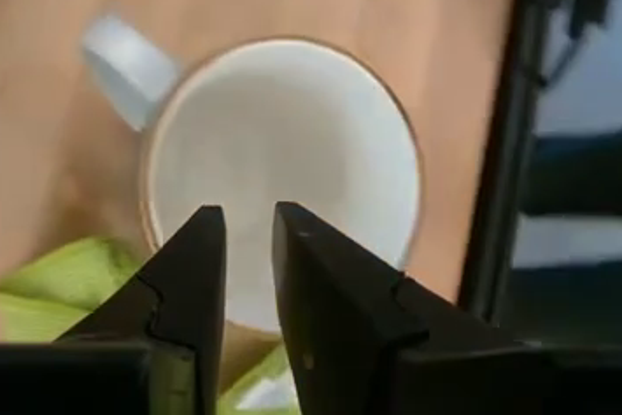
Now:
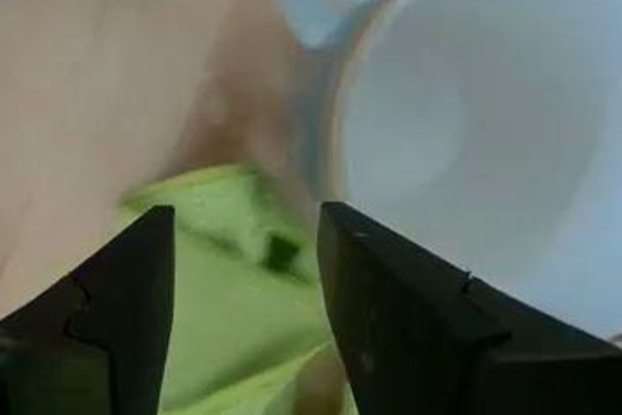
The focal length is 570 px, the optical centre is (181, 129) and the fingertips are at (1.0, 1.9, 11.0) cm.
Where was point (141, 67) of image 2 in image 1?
out of view
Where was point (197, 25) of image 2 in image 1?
[42, 125]
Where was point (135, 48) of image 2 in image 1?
out of view
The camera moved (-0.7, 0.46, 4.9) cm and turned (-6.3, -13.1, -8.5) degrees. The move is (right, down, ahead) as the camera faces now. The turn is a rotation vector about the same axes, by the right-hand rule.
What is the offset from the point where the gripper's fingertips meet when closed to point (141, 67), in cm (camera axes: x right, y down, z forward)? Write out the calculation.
In image 1: out of view, so can't triangulate
Depth ≈ 23.7 cm
Right of the camera = (x − centre x) × depth / focal length = (141 − 181) × 23.7 / 570 = -1.7 cm
Down from the camera = (y − centre y) × depth / focal length = (67 − 129) × 23.7 / 570 = -2.6 cm
From the fingertips = (right, down, depth) − fingertips = (-1.7, -2.6, 23.7) − (1.0, 1.9, 11.0) = (-2.7, -4.5, 12.7) cm
Would closing now pinch that exact spot? no
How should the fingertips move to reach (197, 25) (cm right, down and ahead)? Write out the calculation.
In image 1: (42, 125)
Lens distortion: small
Corrected for the turn = (42, 125) rotated by (6.3, 13.1, 8.5) degrees = (181, 52)
Shift in y = 52 − 25 = 27 px
Pixels from centre = 52 − 129 = -77 px
Depth = (focal length × move down − pixels from centre × move ahead) / shift = (570 × 0.46 − (-77) × 4.9) / 27 = (262.2 − (-377.3)) / 27 = 639.5 / 27 = 23.7 cm
Right of the camera = (x − centre x) × depth / focal length = (197 − 181) × 23.7 / 570 = 0.7 cm
Down from the camera = (y − centre y) × depth / focal length = (25 − 129) × 23.7 / 570 = -4.3 cm
From the fingertips = (right, down, depth) − fingertips = (0.7, -4.3, 23.7) − (1.0, 1.9, 11.0) = (-0.3, -6.2, 12.7) cm
Would closing now pinch that exact spot? no
